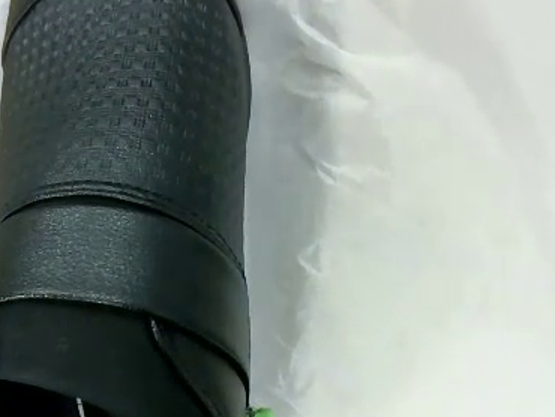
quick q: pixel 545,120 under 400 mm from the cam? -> Yes
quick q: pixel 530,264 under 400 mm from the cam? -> Yes
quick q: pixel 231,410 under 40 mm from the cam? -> No
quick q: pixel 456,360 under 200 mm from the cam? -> No
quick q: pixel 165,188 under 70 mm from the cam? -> No
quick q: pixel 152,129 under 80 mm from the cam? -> No
